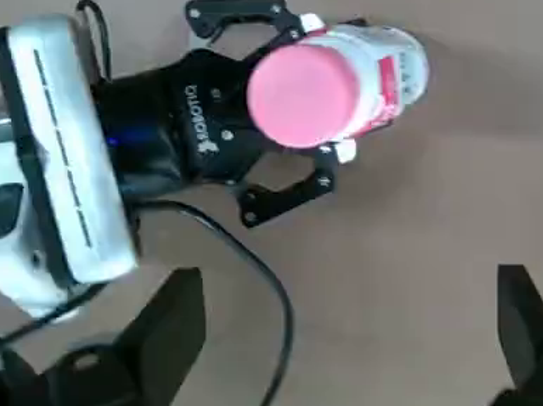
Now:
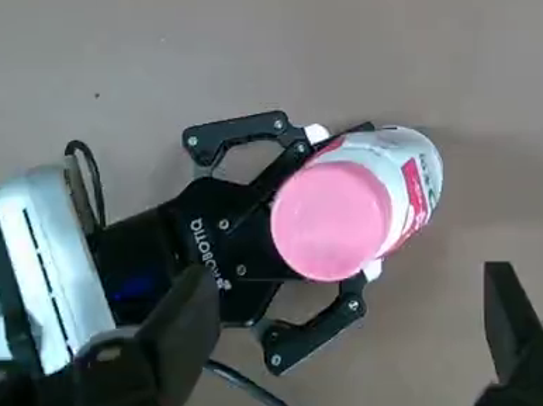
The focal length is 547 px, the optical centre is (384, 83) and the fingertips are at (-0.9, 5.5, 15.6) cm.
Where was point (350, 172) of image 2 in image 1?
[325, 55]
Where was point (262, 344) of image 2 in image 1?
[239, 202]
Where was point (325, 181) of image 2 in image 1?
[301, 59]
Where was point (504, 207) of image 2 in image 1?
[483, 117]
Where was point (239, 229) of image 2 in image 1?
[229, 100]
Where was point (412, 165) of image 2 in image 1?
[390, 61]
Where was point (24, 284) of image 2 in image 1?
[33, 115]
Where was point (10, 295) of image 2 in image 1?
[21, 122]
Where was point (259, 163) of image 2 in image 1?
[254, 43]
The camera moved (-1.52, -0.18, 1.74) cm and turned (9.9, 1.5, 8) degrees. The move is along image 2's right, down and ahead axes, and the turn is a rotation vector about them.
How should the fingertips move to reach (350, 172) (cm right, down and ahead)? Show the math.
In image 1: (325, 55)
Lens distortion: small
With the camera's turn undone = (325, 55) rotated by (-9.9, -1.5, -8) degrees = (313, 159)
Parallax in x = 313 - 350 = -37 px
Pixels from centre = 313 - 384 = -71 px
Depth = (focal length × move right - pixels from centre × move ahead) / parallax = (547 × (-1.52) - (-71) × 1.74) / (-37) = (-831.44 - (-123.54)) / (-37) = -707.9 / (-37) = 19.1 cm
Right of the camera = (x - centre x) × depth / focal length = (350 - 384) × 19.1 / 547 = -1.2 cm
Down from the camera = (y - centre y) × depth / focal length = (172 - 83) × 19.1 / 547 = 3.1 cm
From the fingertips = (right, down, depth) - fingertips = (-1.2, 3.1, 19.1) - (-0.9, 5.5, 15.6) = (-0.3, -2.4, 3.5) cm
Between the fingers? no
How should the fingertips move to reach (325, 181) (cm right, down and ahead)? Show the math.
In image 1: (301, 59)
Lens distortion: small
With the camera's turn undone = (301, 59) rotated by (-9.9, -1.5, -8) degrees = (290, 167)
Parallax in x = 290 - 325 = -35 px
Pixels from centre = 290 - 384 = -94 px
Depth = (focal length × move right - pixels from centre × move ahead) / parallax = (547 × (-1.52) - (-94) × 1.74) / (-35) = (-831.44 - (-163.56)) / (-35) = -667.88 / (-35) = 19.1 cm
Right of the camera = (x - centre x) × depth / focal length = (325 - 384) × 19.1 / 547 = -2.1 cm
Down from the camera = (y - centre y) × depth / focal length = (181 - 83) × 19.1 / 547 = 3.4 cm
From the fingertips = (right, down, depth) - fingertips = (-2.1, 3.4, 19.1) - (-0.9, 5.5, 15.6) = (-1.2, -2.1, 3.5) cm
Between the fingers? no
